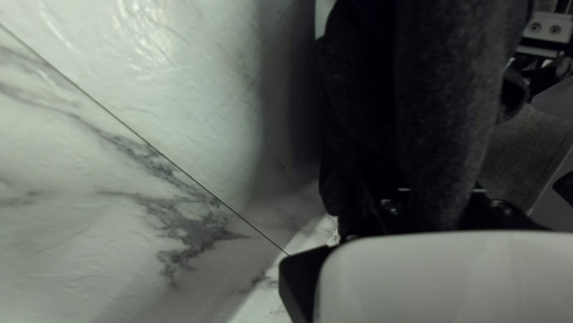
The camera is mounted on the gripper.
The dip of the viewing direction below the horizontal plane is 36 degrees.
